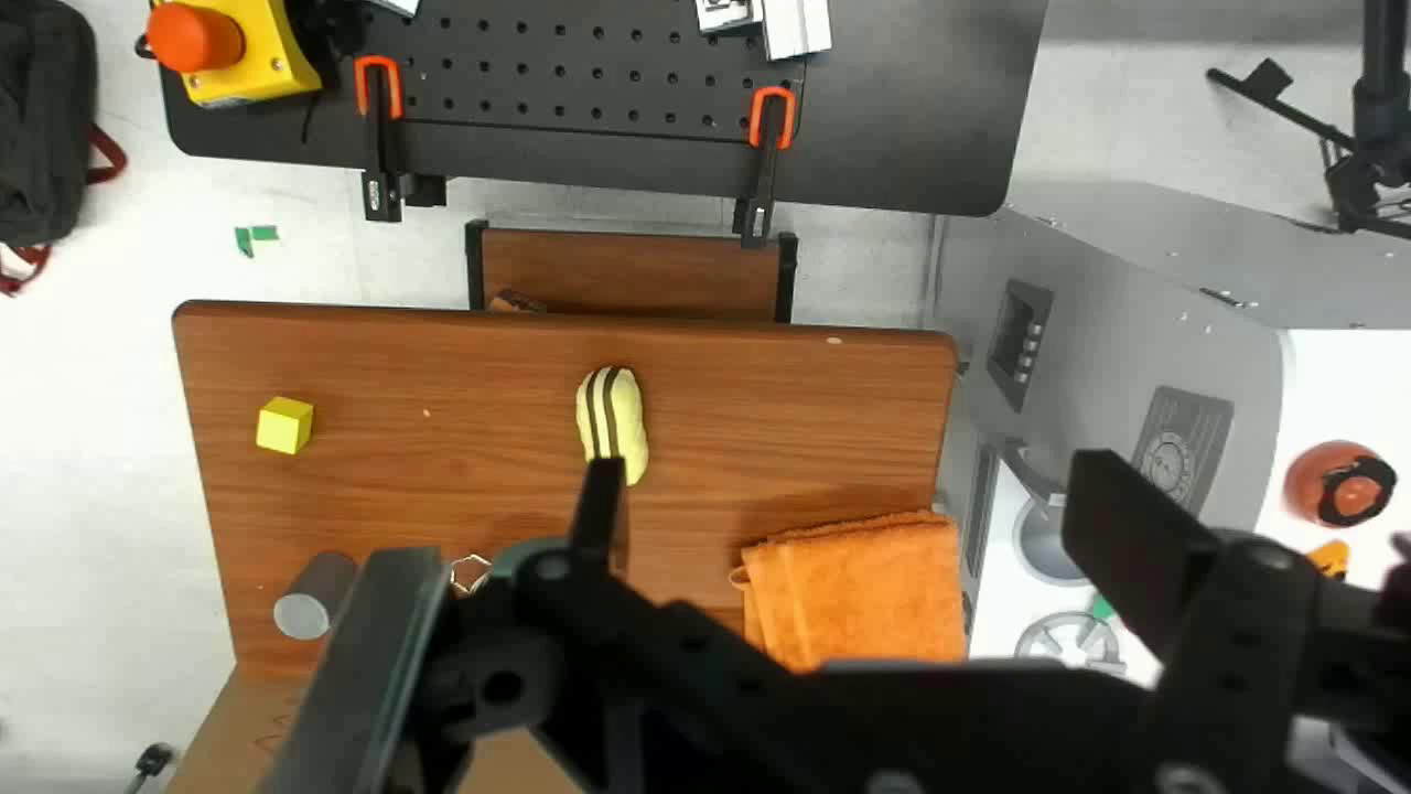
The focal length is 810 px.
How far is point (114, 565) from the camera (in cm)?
154.5
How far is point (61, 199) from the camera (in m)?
1.230
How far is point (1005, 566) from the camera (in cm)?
106.5
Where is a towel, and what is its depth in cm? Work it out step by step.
Pixel: (861, 590)
Endpoints: (743, 603), (961, 584)
Apparent size = √((961 − 743)² + (603 − 584)²) = 219 px
Physical size ≈ 18.2 cm
Depth = focal length × physical size ÷ apparent size = 810 × 18.2 ÷ 219 = 67.3 cm
